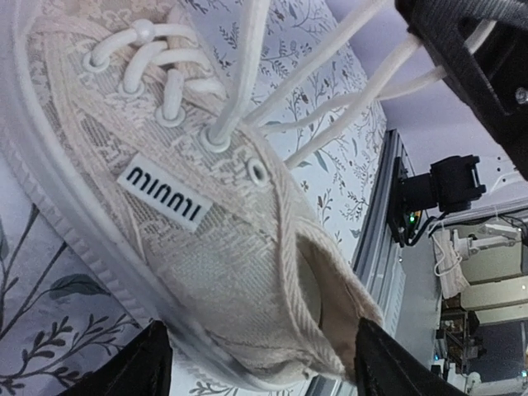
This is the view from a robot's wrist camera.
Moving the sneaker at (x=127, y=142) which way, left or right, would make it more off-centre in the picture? left
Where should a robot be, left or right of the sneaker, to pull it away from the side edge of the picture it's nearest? right
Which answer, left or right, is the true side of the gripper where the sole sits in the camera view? left
